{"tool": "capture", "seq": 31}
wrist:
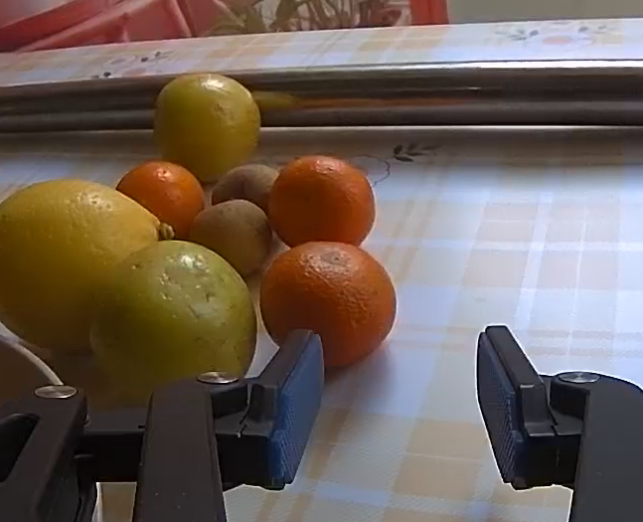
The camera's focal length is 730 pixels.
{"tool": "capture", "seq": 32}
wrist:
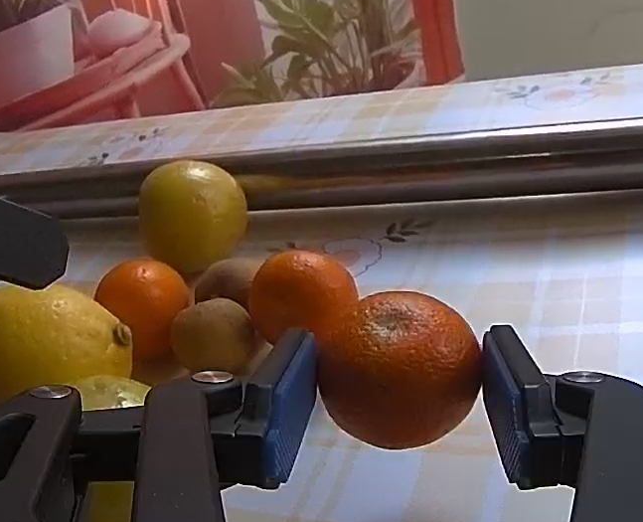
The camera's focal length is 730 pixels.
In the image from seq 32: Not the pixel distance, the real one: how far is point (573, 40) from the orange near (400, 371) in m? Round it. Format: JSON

{"answer_m": 1.31}

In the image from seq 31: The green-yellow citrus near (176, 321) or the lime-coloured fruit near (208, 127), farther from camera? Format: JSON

{"answer": "lime-coloured fruit"}

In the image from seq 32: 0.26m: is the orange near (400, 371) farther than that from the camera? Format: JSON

{"answer": false}

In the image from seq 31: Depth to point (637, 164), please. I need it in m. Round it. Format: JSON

{"answer_m": 0.26}

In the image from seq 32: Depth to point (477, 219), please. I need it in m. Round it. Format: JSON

{"answer_m": 0.29}

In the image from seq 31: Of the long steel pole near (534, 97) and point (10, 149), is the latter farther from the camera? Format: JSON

{"answer": true}

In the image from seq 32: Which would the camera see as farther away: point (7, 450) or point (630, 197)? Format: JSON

{"answer": "point (630, 197)"}

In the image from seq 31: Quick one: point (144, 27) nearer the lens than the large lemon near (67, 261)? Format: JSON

{"answer": false}

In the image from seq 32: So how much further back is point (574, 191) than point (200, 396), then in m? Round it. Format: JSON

{"answer_m": 0.18}

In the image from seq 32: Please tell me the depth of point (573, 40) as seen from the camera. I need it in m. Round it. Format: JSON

{"answer_m": 1.28}

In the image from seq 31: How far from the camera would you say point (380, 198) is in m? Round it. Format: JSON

{"answer_m": 0.28}

